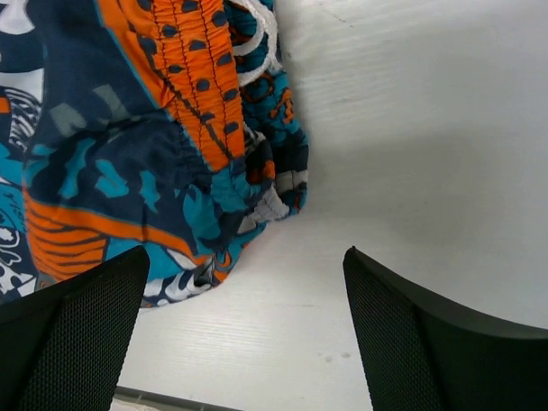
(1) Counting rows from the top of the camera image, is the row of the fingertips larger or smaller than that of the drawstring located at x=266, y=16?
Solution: The row number is larger for the fingertips.
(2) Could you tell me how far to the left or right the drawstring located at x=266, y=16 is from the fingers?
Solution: That's 8 millimetres right.
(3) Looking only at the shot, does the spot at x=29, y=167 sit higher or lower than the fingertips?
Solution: In the shot, the spot at x=29, y=167 appears higher than the fingertips.
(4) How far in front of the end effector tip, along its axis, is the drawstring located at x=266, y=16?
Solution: Something like 67 millimetres.
